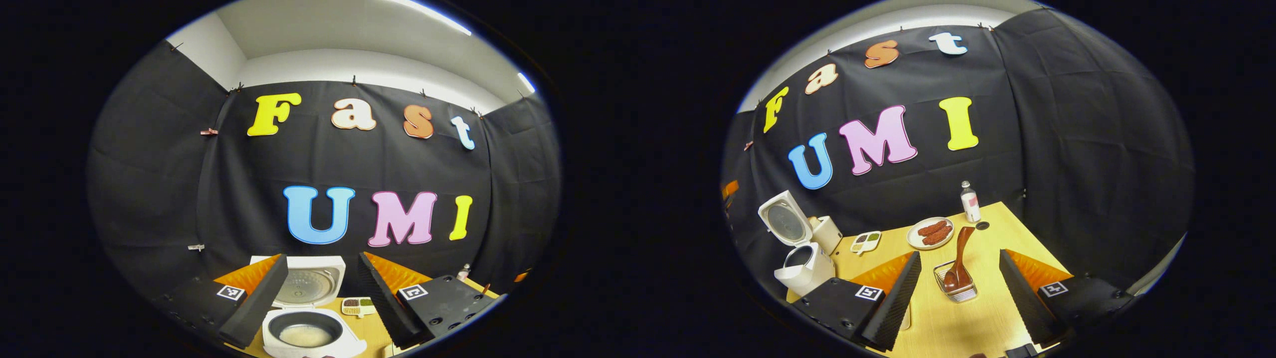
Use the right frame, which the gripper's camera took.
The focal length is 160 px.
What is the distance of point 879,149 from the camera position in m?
0.673

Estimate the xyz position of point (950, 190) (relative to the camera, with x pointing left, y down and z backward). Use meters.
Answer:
(0.032, 0.052, -0.806)

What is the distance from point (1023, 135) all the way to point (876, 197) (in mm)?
856

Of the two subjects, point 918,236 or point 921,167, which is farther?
point 921,167

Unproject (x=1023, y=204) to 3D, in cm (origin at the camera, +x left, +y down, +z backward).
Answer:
(-42.0, 15.3, -93.1)

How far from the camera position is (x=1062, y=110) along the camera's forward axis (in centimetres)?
51.0

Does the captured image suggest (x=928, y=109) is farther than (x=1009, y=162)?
No

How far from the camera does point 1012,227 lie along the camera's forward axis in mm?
523

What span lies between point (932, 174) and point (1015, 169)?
17.79 inches

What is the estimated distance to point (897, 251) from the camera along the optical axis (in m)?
0.535

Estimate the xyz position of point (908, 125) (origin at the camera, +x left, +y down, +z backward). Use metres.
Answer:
(0.224, -0.296, -0.667)

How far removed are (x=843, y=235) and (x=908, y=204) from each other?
1.776 feet

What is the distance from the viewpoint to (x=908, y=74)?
1.902 ft

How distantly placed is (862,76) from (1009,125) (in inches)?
33.28

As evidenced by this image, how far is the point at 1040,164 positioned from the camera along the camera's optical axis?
2.403ft

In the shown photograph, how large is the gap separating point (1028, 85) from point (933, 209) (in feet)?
2.923

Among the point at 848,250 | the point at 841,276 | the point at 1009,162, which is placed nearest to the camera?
the point at 841,276

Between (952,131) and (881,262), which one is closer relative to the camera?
(881,262)

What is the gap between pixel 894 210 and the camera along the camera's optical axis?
30.65 inches

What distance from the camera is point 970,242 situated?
506 millimetres

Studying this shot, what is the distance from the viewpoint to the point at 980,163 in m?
0.793

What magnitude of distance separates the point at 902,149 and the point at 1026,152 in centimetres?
64.1

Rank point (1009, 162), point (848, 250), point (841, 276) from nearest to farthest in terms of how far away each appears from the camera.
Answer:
point (841, 276) → point (848, 250) → point (1009, 162)
